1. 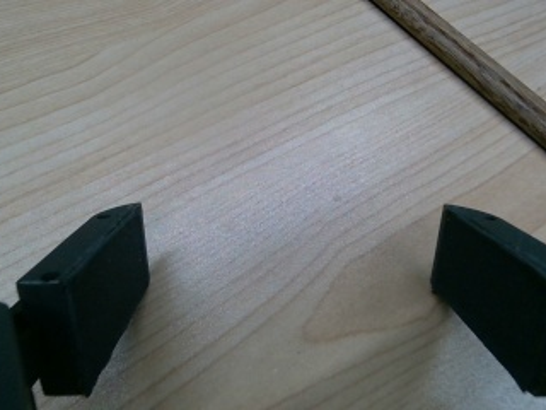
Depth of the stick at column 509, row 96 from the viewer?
About 13.9cm.
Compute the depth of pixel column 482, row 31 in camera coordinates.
About 15.9cm.
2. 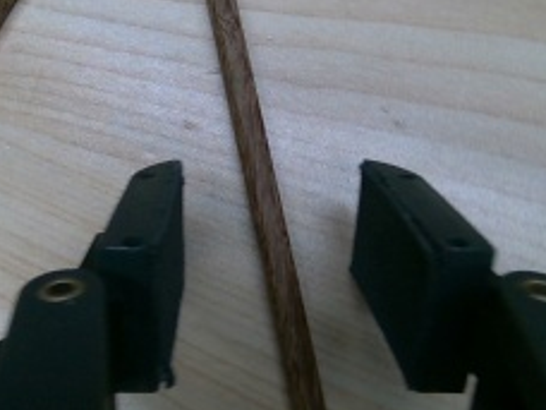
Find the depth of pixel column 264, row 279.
About 11.1cm.
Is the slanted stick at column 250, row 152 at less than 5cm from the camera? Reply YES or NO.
NO.
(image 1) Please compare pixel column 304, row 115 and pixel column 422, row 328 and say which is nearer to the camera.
Pixel column 422, row 328.
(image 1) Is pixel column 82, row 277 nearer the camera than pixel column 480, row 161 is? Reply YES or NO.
YES.
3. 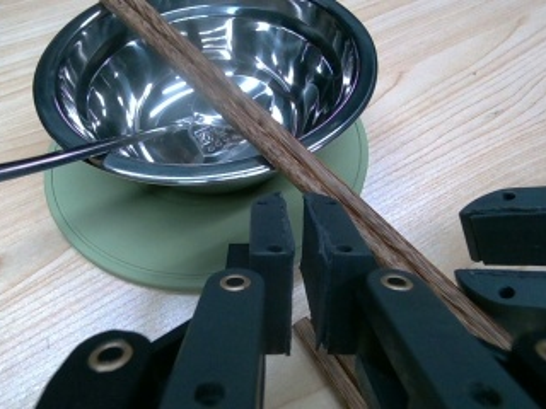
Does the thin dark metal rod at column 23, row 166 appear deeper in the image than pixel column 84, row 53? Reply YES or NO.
NO.
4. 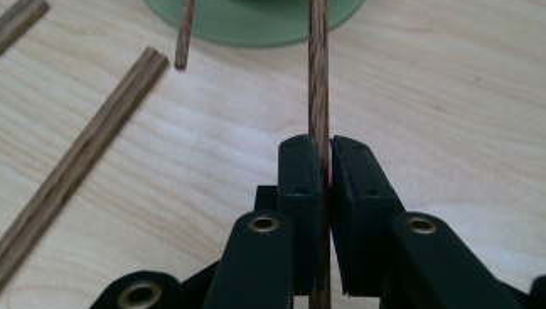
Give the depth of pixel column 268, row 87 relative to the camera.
About 20.4cm.
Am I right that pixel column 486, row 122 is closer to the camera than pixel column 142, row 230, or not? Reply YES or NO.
NO.
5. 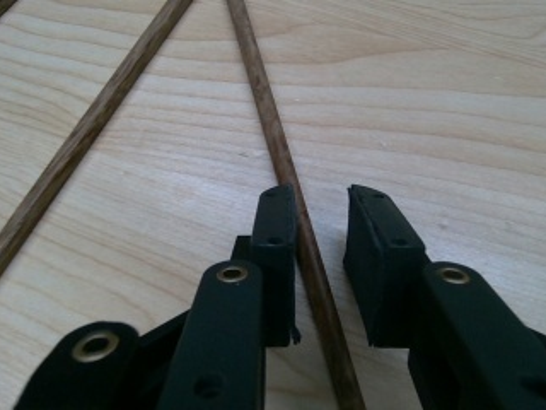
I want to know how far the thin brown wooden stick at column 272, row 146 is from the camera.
About 13.0cm.
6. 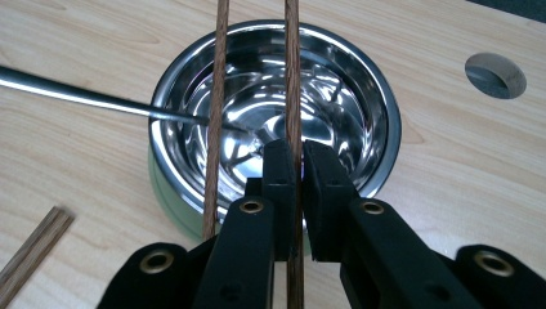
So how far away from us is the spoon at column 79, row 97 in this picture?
About 12.9cm.
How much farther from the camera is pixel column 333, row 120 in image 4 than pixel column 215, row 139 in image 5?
6.2cm.
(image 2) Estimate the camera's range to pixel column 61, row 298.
About 6.5cm.
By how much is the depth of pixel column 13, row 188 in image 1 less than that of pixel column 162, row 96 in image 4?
8.7cm.
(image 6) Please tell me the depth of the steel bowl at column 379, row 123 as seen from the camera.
About 15.9cm.
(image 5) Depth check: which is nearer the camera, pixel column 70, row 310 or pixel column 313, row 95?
Pixel column 70, row 310.
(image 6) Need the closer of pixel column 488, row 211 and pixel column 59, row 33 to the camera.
Pixel column 488, row 211.
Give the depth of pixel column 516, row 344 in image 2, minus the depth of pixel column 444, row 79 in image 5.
-7.5cm.
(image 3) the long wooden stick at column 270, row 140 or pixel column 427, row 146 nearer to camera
The long wooden stick at column 270, row 140.
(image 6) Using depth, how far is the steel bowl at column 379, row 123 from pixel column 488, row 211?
About 10.6cm.
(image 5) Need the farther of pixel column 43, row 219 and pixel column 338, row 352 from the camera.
Pixel column 43, row 219.
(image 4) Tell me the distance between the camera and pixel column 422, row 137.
About 19.2cm.
